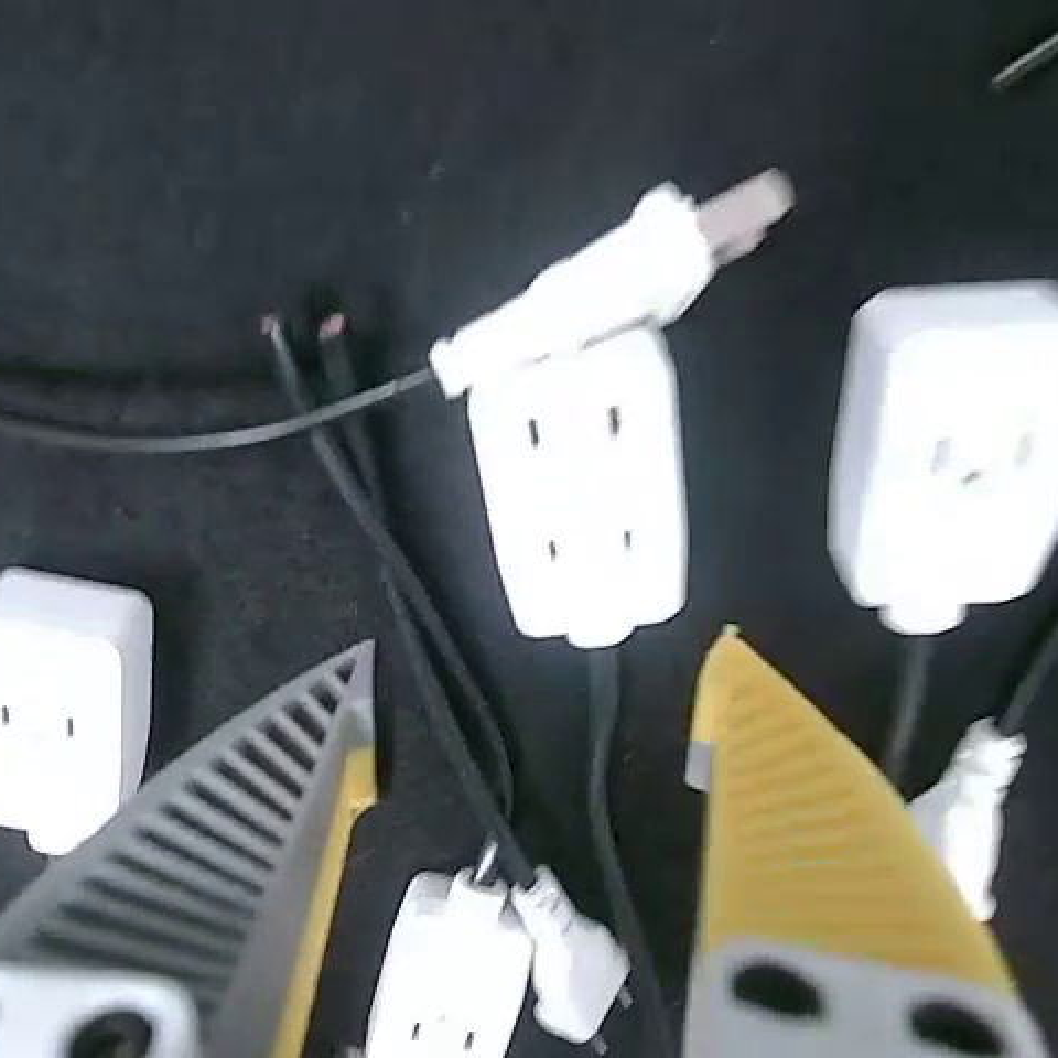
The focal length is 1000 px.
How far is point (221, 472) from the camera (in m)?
0.171
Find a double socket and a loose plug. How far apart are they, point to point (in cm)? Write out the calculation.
Double socket: pixel (578, 497), depth: about 15.1 cm
Loose plug: pixel (607, 274), depth: about 13.7 cm
Offset across the image: about 3.0 cm
Depth offset = 15.1 - 13.7 = 1.4 cm
Total distance = sqrt(offset across the image^2 + depth offset^2) = sqrt(3.0^2 + 1.4^2) = 3.3 cm
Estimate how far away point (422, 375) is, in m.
0.157
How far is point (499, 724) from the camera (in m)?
0.198
